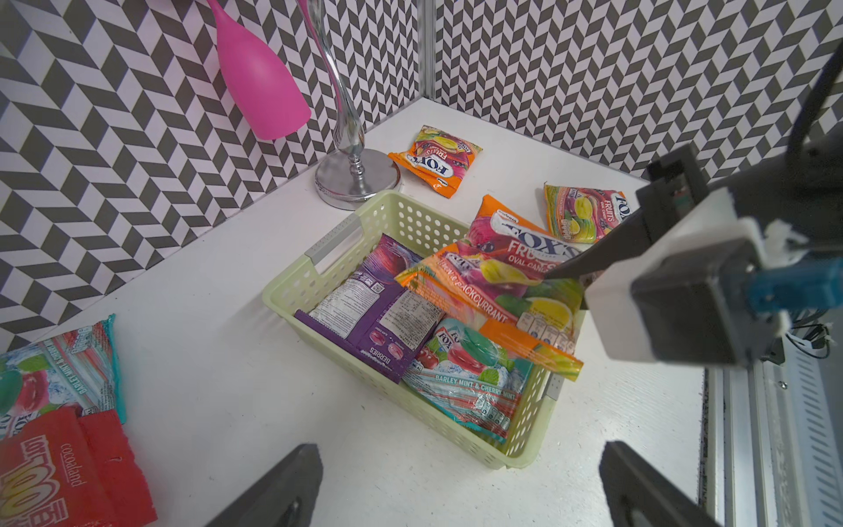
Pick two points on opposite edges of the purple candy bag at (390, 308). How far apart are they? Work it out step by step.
Real size ≈ 12.3 cm
Edge pixels: (347, 279), (429, 335)
Apparent size = √((429 - 347)² + (335 - 279)²) = 99 px
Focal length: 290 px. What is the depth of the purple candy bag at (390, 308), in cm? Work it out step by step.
Distance from the camera = focal length × real size / apparent size = 290 × 12.3 / 99 = 36.0 cm
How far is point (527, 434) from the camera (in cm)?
26.1
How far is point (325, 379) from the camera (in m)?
0.338
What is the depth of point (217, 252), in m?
0.445
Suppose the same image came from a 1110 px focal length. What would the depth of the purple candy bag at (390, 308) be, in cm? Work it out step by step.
Distance from the camera = focal length × real size / apparent size = 1110 × 12.3 / 99 = 137.9 cm
